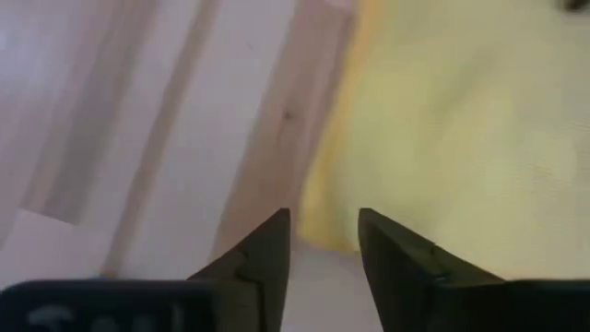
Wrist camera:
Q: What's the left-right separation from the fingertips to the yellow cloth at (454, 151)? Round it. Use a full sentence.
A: The TCP must translate sideways to align with the yellow cloth at (454, 151), by 7 cm to the right.
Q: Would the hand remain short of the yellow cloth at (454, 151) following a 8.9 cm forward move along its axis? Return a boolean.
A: False
